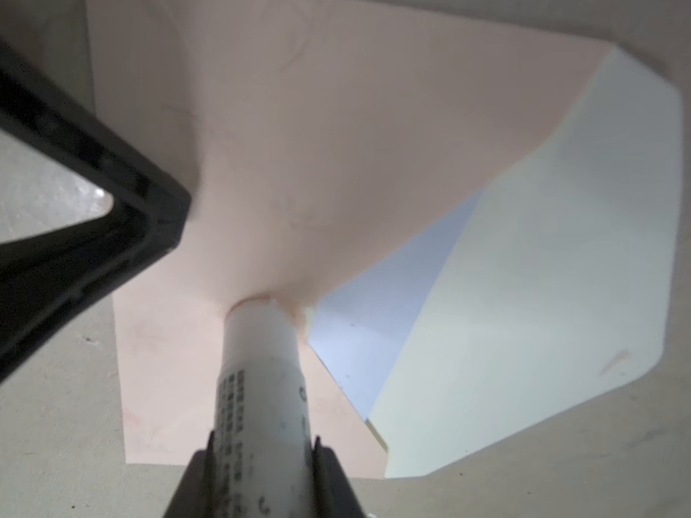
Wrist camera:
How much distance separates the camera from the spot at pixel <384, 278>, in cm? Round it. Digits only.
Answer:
12
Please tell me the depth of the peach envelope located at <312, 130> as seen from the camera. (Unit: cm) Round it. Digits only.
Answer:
9
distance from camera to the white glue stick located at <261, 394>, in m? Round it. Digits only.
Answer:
0.09
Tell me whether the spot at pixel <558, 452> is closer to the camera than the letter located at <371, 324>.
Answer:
No
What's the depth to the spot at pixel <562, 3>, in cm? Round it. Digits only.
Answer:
9
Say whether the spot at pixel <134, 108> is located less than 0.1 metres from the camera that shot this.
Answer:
Yes
